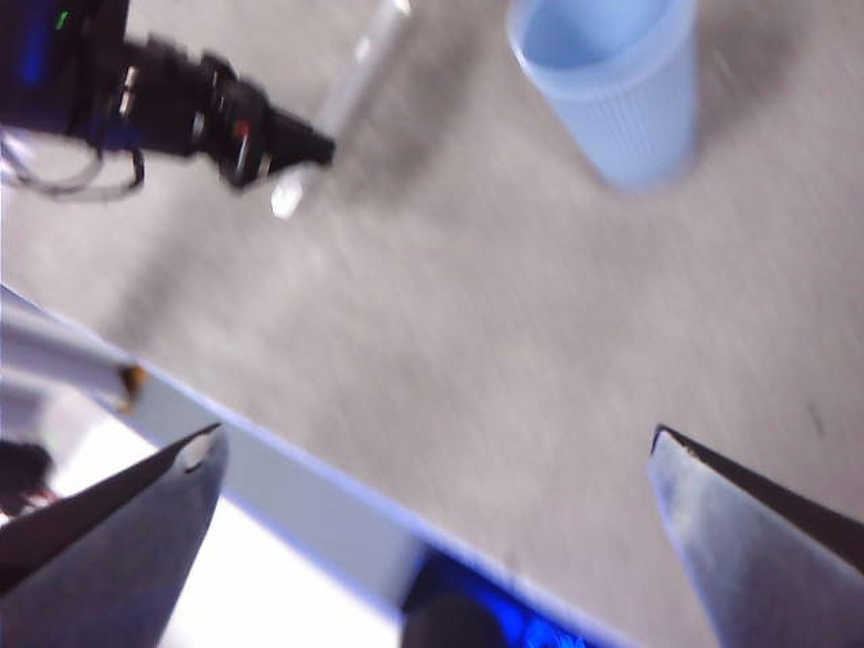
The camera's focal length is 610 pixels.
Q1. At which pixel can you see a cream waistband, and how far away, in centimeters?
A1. I can't tell, because I don't see any cream waistband.

